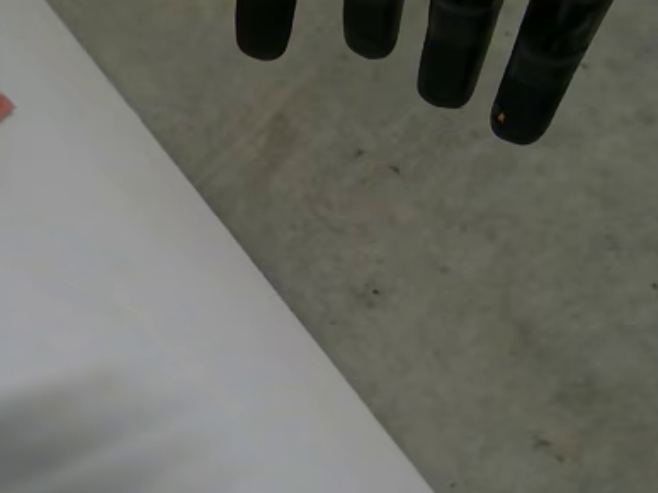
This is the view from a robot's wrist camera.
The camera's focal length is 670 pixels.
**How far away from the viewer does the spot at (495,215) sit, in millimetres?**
It's 629 millimetres away.

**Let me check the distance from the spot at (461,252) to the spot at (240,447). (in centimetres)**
I get 31.7 centimetres.

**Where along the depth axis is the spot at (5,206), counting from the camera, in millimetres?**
Approximately 375 millimetres.

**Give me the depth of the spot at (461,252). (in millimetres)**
636 millimetres.

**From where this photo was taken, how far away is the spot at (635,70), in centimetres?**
It's 60.2 centimetres away.

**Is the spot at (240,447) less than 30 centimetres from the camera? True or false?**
false

